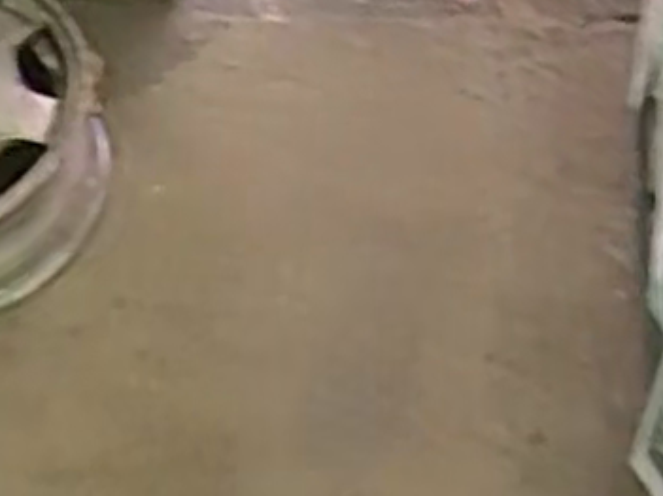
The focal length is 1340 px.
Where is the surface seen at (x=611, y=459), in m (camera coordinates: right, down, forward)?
(0.268, 0.203, 1.347)

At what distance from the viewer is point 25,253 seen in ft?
4.691

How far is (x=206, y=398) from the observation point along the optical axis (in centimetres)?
141.4

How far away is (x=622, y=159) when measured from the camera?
146.9 centimetres

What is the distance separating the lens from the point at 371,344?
4.741ft

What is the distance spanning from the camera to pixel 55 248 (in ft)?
4.764

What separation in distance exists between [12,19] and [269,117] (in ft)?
1.078

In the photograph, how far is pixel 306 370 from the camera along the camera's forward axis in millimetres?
1429

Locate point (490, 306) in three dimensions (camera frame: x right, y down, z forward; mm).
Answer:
(167, 61, 1461)

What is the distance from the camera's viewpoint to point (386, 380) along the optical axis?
1.421m

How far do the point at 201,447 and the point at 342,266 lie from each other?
26.1 centimetres

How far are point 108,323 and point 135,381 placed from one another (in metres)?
0.075

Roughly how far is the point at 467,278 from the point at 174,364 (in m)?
0.332

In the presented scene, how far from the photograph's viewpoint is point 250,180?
1.555 m

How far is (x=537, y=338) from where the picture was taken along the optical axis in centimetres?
142.5

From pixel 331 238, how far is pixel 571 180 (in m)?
0.272

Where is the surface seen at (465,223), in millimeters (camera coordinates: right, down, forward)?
(148, -29, 1516)
